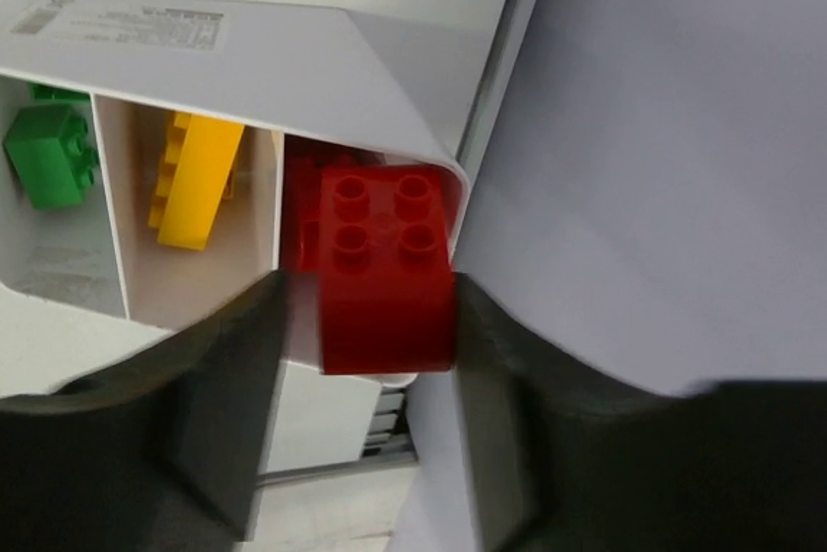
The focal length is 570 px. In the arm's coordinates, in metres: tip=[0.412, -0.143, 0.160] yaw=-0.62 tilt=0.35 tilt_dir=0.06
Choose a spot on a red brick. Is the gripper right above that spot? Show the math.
Red brick: pixel (384, 266)
Going straight down, the gripper lands at: (367, 282)
Error right in the image ~ 0.002 m
Error up in the image ~ 0.015 m
Image right, in the arm's axes = (cos(yaw), sin(yaw)) = (cos(-0.62), sin(-0.62)) = (0.814, -0.581)
Image up, in the arm's axes = (-sin(yaw), cos(yaw)) = (0.581, 0.814)
Move = error right * image right + error up * image up = 0.002 * (0.814, -0.581) + 0.015 * (0.581, 0.814) = (0.010, 0.011) m
New position = tip + move = (0.412, -0.143) + (0.010, 0.011) = (0.422, -0.132) m
Distance to move = sqrt(0.010**2 + 0.011**2) = 0.015 m
Lined up (within 0.02 m)? 0.015 < 0.02, so yes
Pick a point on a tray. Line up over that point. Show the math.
Tray: pixel (204, 29)
Going straight down, the gripper lands at: (367, 282)
Error right in the image ~ -0.034 m
Error up in the image ~ 0.034 m
Image right, in the arm's axes = (cos(yaw), sin(yaw)) = (cos(-0.62), sin(-0.62)) = (0.814, -0.581)
Image up, in the arm's axes = (-sin(yaw), cos(yaw)) = (0.581, 0.814)
Move = error right * image right + error up * image up = -0.034 * (0.814, -0.581) + 0.034 * (0.581, 0.814) = (-0.008, 0.047) m
New position = tip + move = (0.412, -0.143) + (-0.008, 0.047) = (0.404, -0.096) m
Distance to move = sqrt((-0.008)**2 + 0.047**2) = 0.048 m
Lined up before moving (within 0.02 m)? 0.048 >= 0.02, so no
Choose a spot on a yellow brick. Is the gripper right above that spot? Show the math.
Yellow brick: pixel (197, 180)
Going straight down, the gripper lands at: (367, 282)
Error right in the image ~ -0.047 m
Error up in the image ~ -0.016 m, ignoring height (the point only appears above the landing spot because of the viewpoint)
Image right, in the arm's axes = (cos(yaw), sin(yaw)) = (cos(-0.62), sin(-0.62)) = (0.814, -0.581)
Image up, in the arm's axes = (-sin(yaw), cos(yaw)) = (0.581, 0.814)
Move = error right * image right + error up * image up = -0.047 * (0.814, -0.581) + (-0.016) * (0.581, 0.814) = (-0.048, 0.014) m
New position = tip + move = (0.412, -0.143) + (-0.048, 0.014) = (0.364, -0.129) m
Distance to move = sqrt((-0.048)**2 + 0.014**2) = 0.050 m
Lined up (within 0.02 m)? 0.050 >= 0.02, so no
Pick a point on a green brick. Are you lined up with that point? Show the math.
Green brick: pixel (50, 151)
Going straight down, the gripper lands at: (367, 282)
Error right in the image ~ -0.101 m
Error up in the image ~ -0.007 m, ignoring height (the point only appears above the landing spot because of the viewpoint)
Image right, in the arm's axes = (cos(yaw), sin(yaw)) = (cos(-0.62), sin(-0.62)) = (0.814, -0.581)
Image up, in the arm's axes = (-sin(yaw), cos(yaw)) = (0.581, 0.814)
Move = error right * image right + error up * image up = -0.101 * (0.814, -0.581) + (-0.007) * (0.581, 0.814) = (-0.086, 0.053) m
New position = tip + move = (0.412, -0.143) + (-0.086, 0.053) = (0.326, -0.090) m
Distance to move = sqrt((-0.086)**2 + 0.053**2) = 0.101 m
Lined up (within 0.02 m)? 0.101 >= 0.02, so no
